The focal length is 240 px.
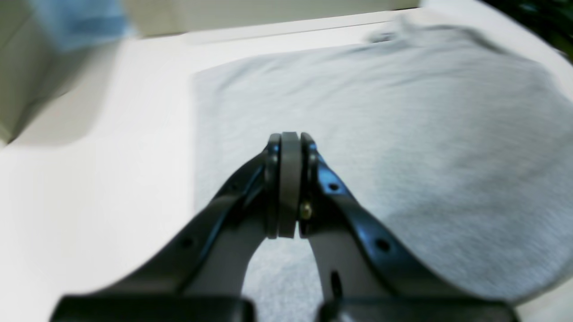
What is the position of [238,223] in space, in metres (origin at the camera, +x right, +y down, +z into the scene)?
(-0.017, 0.019, 0.079)

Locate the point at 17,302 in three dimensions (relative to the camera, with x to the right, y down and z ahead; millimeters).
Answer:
(-251, 128, 215)

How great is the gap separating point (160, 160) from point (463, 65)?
0.531 metres

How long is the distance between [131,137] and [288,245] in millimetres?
272

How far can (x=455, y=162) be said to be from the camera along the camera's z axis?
1.012 ft

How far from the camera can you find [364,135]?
1.117 ft

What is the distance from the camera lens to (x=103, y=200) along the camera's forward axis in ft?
0.925

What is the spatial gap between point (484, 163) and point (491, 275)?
0.473 feet

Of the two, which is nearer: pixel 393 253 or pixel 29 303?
pixel 393 253

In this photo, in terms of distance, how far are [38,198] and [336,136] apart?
1.233 feet

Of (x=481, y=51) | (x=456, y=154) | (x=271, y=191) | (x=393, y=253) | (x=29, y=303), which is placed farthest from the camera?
(x=481, y=51)

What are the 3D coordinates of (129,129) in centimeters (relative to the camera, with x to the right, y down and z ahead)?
(-23.6, -4.9, 35.4)

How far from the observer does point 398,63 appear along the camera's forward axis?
0.446 m

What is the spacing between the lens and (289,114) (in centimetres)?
37.1

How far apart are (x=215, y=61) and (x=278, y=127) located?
0.215 m

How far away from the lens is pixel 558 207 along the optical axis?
26.8cm

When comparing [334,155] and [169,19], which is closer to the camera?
[334,155]

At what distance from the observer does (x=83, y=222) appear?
26.5 cm

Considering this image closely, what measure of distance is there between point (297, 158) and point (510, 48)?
628 mm

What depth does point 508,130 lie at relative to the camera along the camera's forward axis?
0.342 metres

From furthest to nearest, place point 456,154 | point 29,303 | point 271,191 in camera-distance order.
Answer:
point 456,154
point 29,303
point 271,191

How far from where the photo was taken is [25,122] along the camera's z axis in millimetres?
363
